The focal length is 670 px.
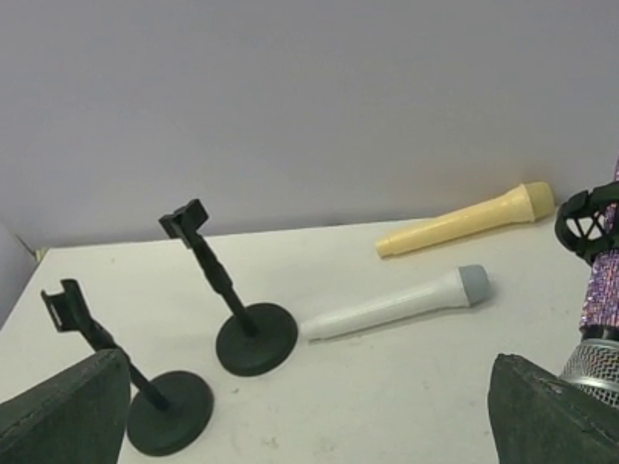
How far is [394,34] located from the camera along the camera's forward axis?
755mm

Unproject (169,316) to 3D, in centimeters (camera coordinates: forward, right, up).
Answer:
(95.2, -20.1, -12.2)

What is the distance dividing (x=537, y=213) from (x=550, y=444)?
0.78 meters

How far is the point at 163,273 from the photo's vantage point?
3.363 ft

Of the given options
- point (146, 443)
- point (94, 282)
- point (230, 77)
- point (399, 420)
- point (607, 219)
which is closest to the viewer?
point (607, 219)

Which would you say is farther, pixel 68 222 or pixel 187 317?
pixel 68 222

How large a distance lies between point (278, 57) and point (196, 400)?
16.74 inches

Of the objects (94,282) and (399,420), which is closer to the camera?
(399,420)

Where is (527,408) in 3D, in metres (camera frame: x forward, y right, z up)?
(0.119, 0.040, -0.032)

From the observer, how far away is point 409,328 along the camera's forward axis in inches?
31.64

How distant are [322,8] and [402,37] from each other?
0.09m

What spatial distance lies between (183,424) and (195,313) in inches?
7.56

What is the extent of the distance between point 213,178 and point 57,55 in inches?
10.13

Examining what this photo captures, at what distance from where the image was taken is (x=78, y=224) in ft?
3.64

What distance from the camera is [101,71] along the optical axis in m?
0.87

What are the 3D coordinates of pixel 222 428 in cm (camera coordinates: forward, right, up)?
(78.4, -10.4, -23.5)

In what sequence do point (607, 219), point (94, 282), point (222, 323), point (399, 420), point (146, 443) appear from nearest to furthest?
point (607, 219) < point (399, 420) < point (146, 443) < point (222, 323) < point (94, 282)

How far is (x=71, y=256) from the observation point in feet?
3.71

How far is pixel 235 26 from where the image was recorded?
0.79m

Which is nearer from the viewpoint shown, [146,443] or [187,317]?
[146,443]

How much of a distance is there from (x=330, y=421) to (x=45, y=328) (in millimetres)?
515

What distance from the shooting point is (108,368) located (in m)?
0.13

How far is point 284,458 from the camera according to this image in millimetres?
728
